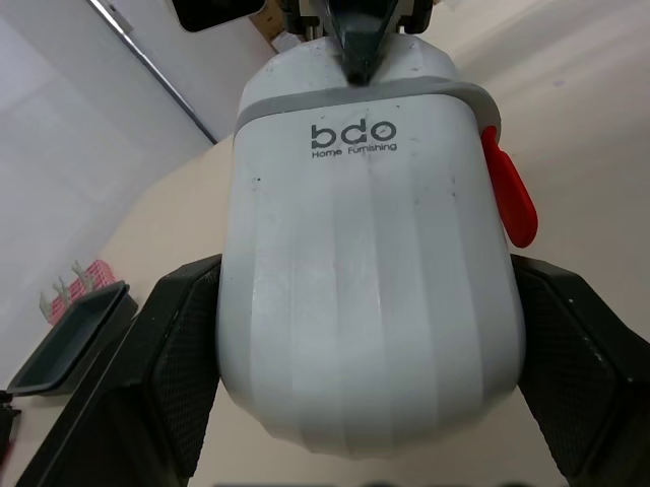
(1) The spot at (298, 426) vs the spot at (18, 409): is the first one farther from the camera? Return JSON.
Solution: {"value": false}
(2) The spot at (249, 178) vs the spot at (425, 330): is the first one farther from the camera? Return JSON.
Solution: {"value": true}
(3) The spot at (248, 103) vs the spot at (497, 238): is the first one farther from the camera? Return JSON.
Solution: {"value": true}
(4) What distance is the spot at (569, 296) from the camera at (millimeters)? A rough figure will do. Return JSON.
Solution: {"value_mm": 69}
